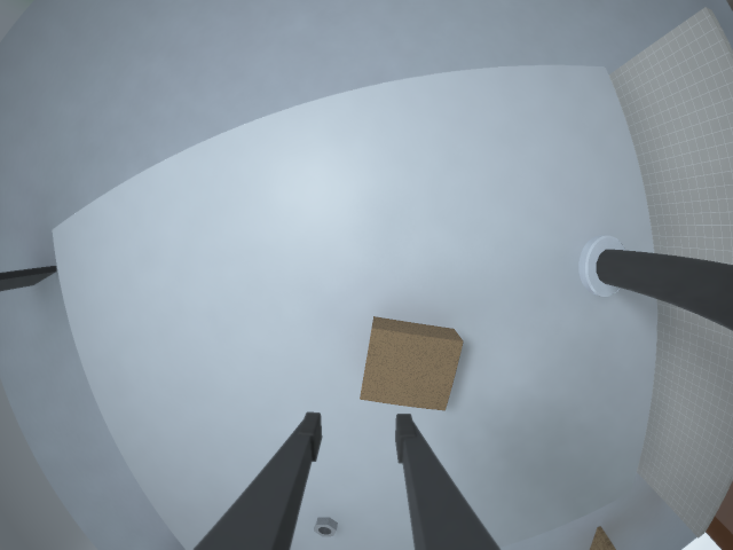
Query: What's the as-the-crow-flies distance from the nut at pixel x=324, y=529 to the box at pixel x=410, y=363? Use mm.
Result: 408 millimeters.
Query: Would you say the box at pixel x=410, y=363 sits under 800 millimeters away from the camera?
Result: Yes.
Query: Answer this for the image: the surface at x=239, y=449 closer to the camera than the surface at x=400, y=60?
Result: Yes.
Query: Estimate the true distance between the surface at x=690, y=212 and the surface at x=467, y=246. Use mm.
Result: 405 millimeters.
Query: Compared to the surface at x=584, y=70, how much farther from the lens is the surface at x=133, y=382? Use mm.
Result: 108 millimeters.
